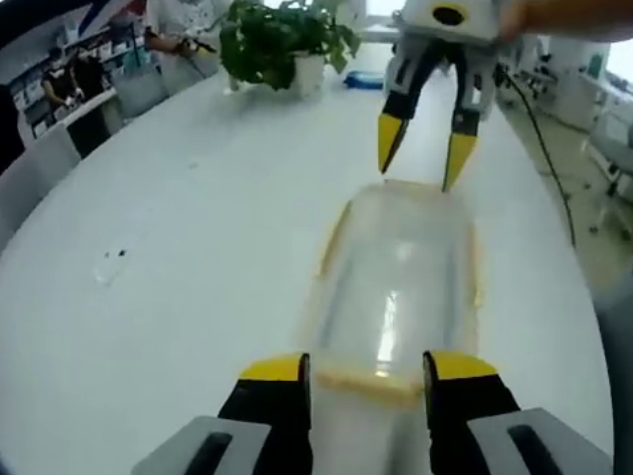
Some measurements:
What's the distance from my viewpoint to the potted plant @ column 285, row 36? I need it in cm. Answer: Looks like 50.5 cm.
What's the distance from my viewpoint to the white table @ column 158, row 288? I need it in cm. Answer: Looks like 28.3 cm.
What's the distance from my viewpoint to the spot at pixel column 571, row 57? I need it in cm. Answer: Looks like 179.9 cm.
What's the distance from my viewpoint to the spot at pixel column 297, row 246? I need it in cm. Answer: Looks like 30.6 cm.
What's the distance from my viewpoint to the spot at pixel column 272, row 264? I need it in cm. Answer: Looks like 29.1 cm.
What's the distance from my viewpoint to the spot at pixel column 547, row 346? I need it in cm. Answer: Looks like 17.7 cm.
